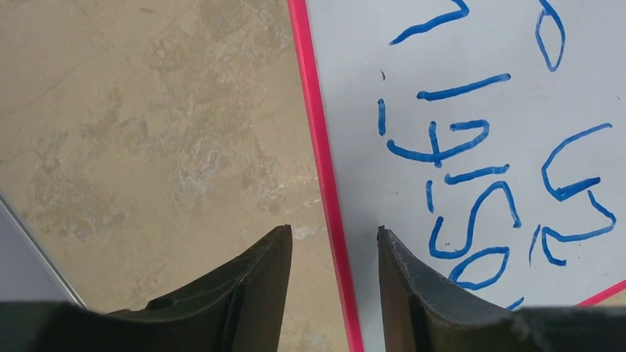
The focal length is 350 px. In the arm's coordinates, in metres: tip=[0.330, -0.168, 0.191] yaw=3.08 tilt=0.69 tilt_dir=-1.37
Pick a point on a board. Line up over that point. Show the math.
Board: pixel (497, 87)
Where the gripper would land: (333, 233)
Offset right in the picture ≈ 0.070 m
Offset up in the picture ≈ 0.063 m
Picture right, in the arm's axes = (cos(yaw), sin(yaw)) = (cos(3.08), sin(3.08)) = (-0.998, 0.062)
Picture up, in the arm's axes = (-sin(yaw), cos(yaw)) = (-0.062, -0.998)
Move = offset right * picture right + offset up * picture up = 0.070 * (-0.998, 0.062) + 0.063 * (-0.062, -0.998) = (-0.074, -0.059) m
Goal = tip + move = (0.330, -0.168) + (-0.074, -0.059) = (0.256, -0.227) m
Length of the move = sqrt((-0.074)^2 + (-0.059)^2) = 0.095 m
Lined up already (within 0.02 m)? 0.095 >= 0.02, so no
